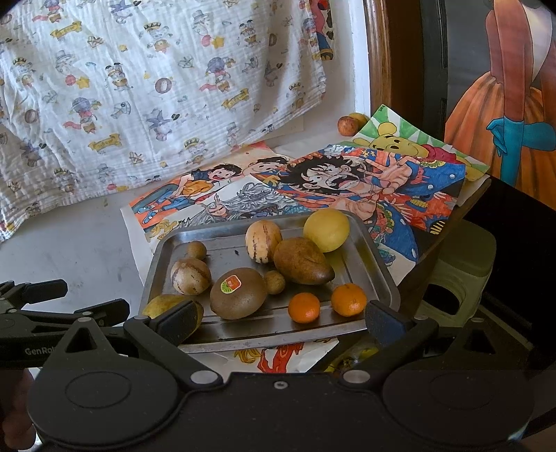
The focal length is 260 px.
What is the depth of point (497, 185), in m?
0.659
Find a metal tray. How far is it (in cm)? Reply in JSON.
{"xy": [379, 275], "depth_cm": 28.9}
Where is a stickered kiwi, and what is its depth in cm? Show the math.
Location: (238, 294)
Edges: (210, 306), (265, 281)
Apparent size = √((265 − 210)² + (306 − 281)²) = 60 px
Physical size ≈ 6.3 cm
Depth = focal length × physical size / apparent size = 260 × 6.3 / 60 = 27.3 cm
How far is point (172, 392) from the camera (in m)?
0.047
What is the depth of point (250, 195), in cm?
48.6
